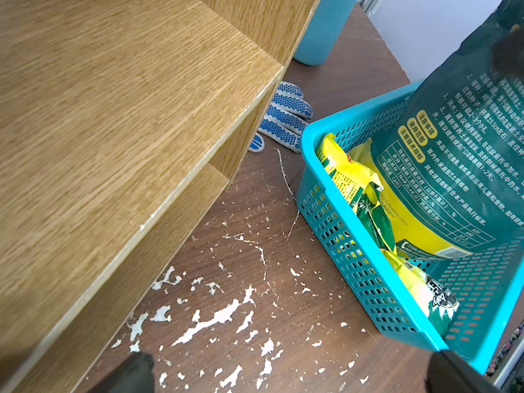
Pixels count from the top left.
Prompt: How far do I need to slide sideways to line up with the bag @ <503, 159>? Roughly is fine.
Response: Right: 19 cm.

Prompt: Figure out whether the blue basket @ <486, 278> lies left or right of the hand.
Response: Right.

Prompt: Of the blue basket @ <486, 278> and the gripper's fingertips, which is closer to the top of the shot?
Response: The blue basket @ <486, 278>.

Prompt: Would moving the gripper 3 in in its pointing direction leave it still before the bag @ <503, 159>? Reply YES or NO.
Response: YES.

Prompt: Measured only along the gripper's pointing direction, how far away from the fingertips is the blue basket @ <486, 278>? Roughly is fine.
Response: 21 cm.

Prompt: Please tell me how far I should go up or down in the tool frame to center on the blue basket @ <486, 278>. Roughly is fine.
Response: Down: 15 cm.

